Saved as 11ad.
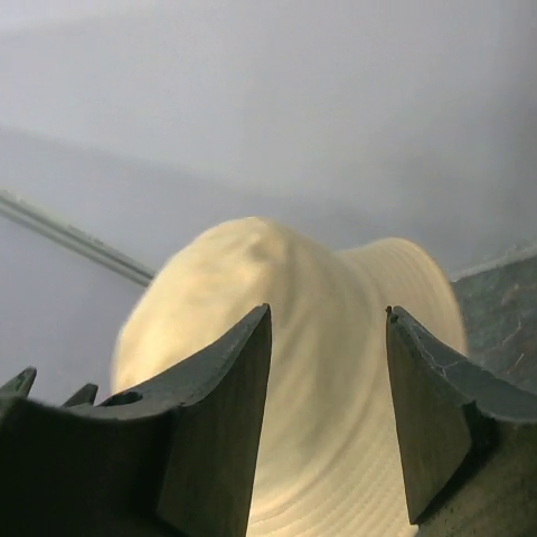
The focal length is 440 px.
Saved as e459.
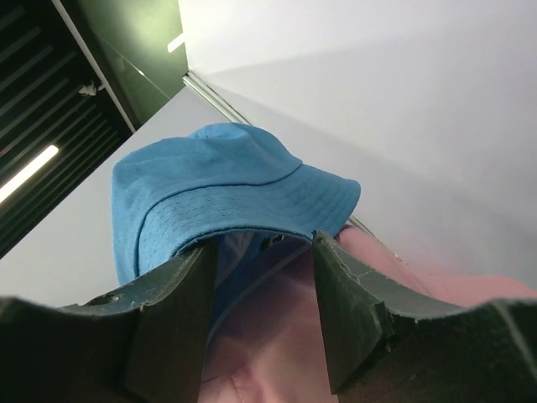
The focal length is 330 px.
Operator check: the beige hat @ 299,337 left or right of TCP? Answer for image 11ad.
left
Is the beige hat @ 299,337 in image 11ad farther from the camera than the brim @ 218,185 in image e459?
yes
